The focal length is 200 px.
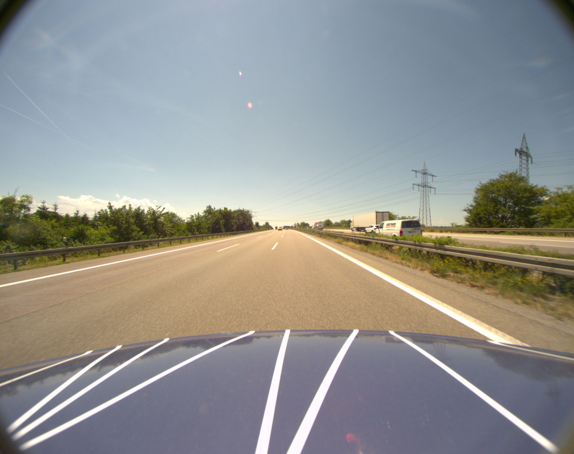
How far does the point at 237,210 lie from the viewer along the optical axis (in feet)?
258

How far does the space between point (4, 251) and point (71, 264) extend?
4.94 m

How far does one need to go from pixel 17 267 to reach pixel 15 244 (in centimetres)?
388

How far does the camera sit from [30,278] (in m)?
7.92

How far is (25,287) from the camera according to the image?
21.4ft

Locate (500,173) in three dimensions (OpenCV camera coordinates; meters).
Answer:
(29.18, -7.61, 27.69)

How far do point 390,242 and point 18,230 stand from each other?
23.0 m

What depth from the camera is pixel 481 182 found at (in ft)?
97.7

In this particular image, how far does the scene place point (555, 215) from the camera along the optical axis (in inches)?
822

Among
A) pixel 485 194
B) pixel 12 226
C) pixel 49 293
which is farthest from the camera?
pixel 485 194

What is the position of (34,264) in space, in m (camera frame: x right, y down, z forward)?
(-15.12, 2.07, 12.00)

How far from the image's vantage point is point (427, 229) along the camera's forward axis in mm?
13163

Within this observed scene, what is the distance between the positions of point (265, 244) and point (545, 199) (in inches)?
1327

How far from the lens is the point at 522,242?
14884mm

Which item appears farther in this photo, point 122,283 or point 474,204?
point 474,204

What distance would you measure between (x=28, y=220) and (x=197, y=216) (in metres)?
25.7

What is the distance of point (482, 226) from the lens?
89.4ft

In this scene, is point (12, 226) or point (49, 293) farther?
point (12, 226)

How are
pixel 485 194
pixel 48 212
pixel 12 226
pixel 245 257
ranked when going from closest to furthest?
pixel 245 257, pixel 12 226, pixel 48 212, pixel 485 194

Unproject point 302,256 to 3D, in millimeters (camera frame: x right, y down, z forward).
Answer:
(781, 1458, 10923)

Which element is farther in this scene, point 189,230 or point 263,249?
point 189,230

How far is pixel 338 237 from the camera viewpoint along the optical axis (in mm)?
21816

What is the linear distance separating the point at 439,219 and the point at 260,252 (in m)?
12.0
